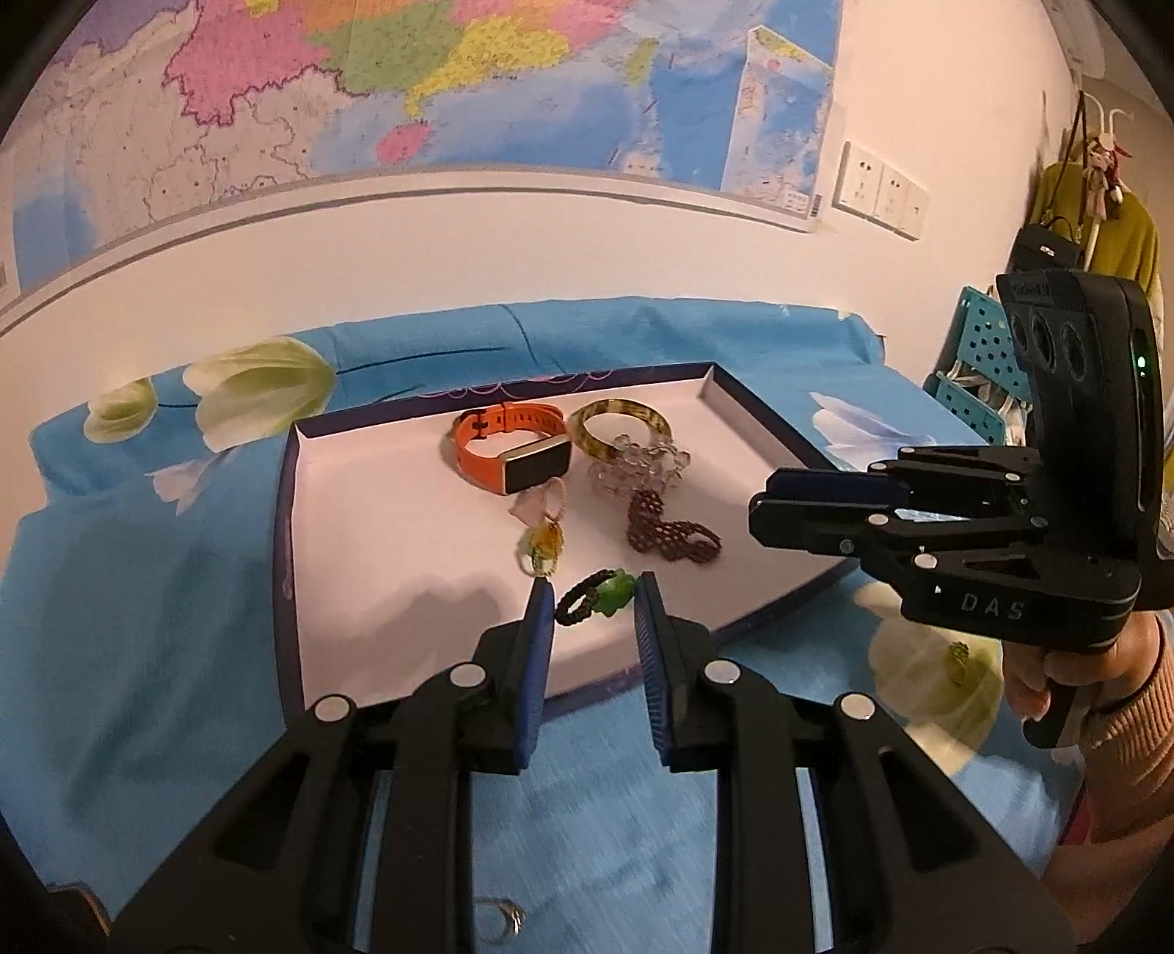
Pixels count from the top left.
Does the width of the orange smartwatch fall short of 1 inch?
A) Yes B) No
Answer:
B
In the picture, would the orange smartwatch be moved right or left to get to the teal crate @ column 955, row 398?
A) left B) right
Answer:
B
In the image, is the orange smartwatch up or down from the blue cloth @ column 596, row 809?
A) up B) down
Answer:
A
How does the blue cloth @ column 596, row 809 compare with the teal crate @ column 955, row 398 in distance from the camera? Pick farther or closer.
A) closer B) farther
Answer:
A
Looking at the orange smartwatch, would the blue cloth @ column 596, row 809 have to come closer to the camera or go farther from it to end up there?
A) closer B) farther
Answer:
B
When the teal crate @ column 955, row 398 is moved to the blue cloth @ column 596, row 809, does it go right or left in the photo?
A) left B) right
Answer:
A
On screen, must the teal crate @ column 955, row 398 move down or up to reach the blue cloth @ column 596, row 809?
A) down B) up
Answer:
A
